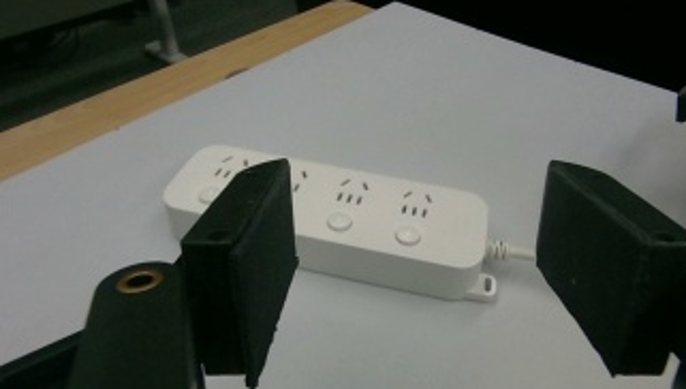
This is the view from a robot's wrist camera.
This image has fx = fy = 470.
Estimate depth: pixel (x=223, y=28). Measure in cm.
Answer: Approx. 217.3 cm
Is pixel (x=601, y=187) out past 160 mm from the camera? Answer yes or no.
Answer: No
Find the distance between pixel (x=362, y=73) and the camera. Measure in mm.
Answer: Approx. 481 mm
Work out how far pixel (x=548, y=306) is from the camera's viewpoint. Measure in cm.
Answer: Approx. 27.1 cm
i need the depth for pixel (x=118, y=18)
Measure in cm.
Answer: Approx. 223.6 cm
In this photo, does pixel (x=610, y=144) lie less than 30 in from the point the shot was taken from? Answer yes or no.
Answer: Yes
